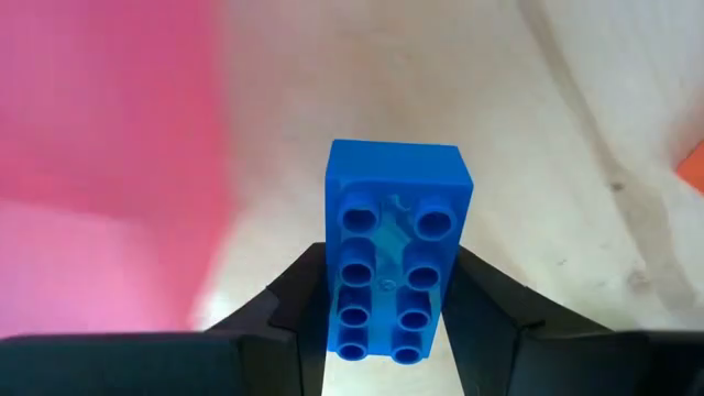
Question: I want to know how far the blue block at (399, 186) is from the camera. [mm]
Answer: 74 mm

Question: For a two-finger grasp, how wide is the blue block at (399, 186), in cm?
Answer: 3.0 cm

